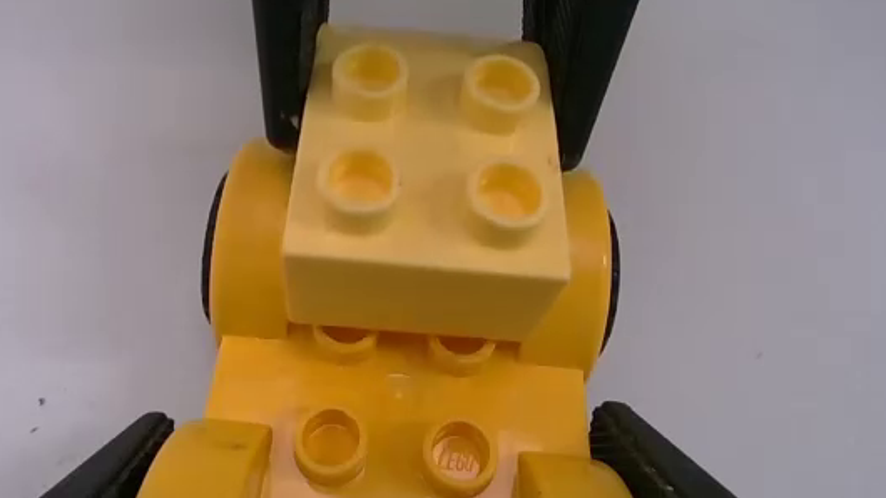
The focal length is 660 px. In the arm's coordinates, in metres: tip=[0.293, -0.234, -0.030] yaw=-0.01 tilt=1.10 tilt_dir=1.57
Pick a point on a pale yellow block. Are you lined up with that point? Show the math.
Pale yellow block: pixel (427, 291)
Where the gripper would land if it went straight down: (380, 447)
Gap right in the image ≈ 0.006 m
Gap up in the image ≈ 0.008 m
Image right, in the arm's axes = (cos(yaw), sin(yaw)) = (cos(-0.01), sin(-0.01)) = (1.000, -0.010)
Image up, in the arm's axes = (-sin(yaw), cos(yaw)) = (0.010, 1.000)
Move = gap right × image right + gap up × image up = 0.006 × (1.000, -0.010) + 0.008 × (0.010, 1.000) = (0.006, 0.008) m
New position = tip + move = (0.293, -0.234) + (0.006, 0.008) = (0.299, -0.226) m
Distance to move = √(0.006² + 0.008²) = 0.010 m
Lined up (within 0.02 m)? 0.010 < 0.02, so yes
